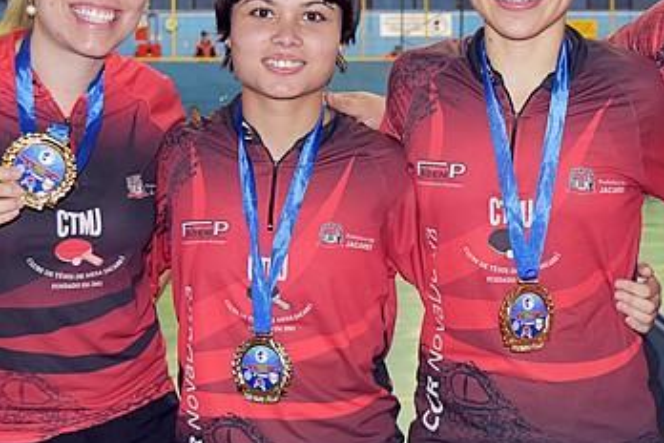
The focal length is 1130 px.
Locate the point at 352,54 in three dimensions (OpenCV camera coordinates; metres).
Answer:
(0.48, -4.01, 27.02)

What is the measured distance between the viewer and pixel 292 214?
255 centimetres

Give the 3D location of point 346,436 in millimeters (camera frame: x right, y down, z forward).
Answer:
(35, 469, 2517)

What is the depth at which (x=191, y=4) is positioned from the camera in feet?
96.3

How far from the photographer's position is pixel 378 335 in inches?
102

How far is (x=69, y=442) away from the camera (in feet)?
8.50

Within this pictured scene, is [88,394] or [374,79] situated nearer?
[88,394]

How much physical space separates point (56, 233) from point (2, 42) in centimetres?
52

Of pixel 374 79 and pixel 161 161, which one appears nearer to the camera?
pixel 161 161

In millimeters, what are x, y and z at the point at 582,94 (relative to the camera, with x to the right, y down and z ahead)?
(572, -289, 2522)

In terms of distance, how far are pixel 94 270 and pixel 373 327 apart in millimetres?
636

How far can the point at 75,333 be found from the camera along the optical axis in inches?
102

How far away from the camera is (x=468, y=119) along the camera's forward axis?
8.40ft

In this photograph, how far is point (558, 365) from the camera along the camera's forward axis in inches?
95.7

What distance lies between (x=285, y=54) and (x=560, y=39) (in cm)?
63

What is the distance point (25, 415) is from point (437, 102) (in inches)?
45.0

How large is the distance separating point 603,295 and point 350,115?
786 millimetres

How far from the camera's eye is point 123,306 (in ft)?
8.70

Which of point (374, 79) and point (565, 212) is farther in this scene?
point (374, 79)

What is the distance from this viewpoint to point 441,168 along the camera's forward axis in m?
2.55

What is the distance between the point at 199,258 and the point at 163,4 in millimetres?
27908
